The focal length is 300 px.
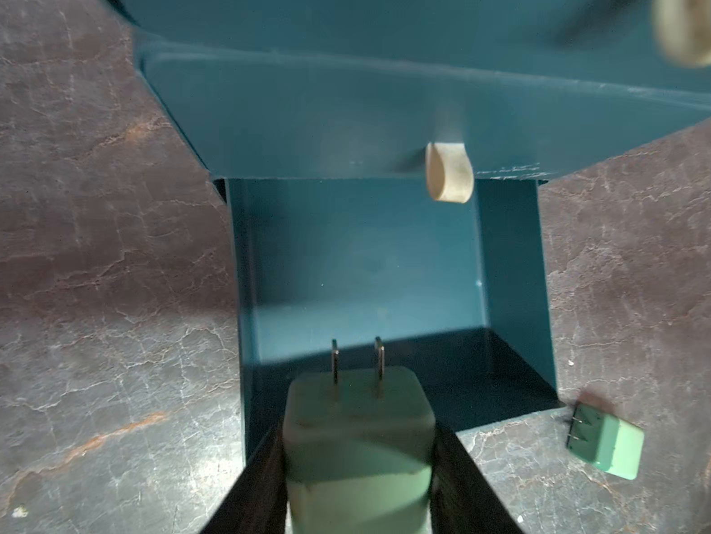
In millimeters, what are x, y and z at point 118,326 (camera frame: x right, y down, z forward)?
(-144, 34, 187)

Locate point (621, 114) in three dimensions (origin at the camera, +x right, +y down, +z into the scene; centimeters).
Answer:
(8.9, -4.8, 10.0)

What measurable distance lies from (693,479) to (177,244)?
1.622ft

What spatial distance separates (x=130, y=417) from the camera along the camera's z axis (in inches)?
7.31

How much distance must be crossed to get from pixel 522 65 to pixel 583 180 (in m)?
0.271

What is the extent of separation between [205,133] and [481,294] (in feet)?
0.715

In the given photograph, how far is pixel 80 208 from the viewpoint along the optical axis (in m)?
0.187

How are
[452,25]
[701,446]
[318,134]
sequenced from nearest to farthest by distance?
1. [452,25]
2. [318,134]
3. [701,446]

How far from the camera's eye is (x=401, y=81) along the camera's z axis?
2.96 inches

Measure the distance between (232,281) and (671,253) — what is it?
41.4 centimetres

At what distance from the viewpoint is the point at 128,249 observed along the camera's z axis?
0.191 m

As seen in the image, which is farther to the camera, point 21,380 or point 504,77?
point 21,380

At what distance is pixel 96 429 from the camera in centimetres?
18.1

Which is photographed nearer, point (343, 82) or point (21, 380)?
point (343, 82)

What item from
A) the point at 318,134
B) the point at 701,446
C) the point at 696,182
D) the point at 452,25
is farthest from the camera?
the point at 696,182

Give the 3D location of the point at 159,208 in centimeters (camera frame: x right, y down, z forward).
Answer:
(-12.6, -3.5, 19.7)

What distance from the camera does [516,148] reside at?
12.2 centimetres

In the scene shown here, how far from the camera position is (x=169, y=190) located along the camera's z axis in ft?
0.652

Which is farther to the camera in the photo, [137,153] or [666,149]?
[666,149]

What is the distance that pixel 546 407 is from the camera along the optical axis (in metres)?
0.179

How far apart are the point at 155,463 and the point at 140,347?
6.6 centimetres

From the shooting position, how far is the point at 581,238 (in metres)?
0.276

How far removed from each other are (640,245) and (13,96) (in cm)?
50.1
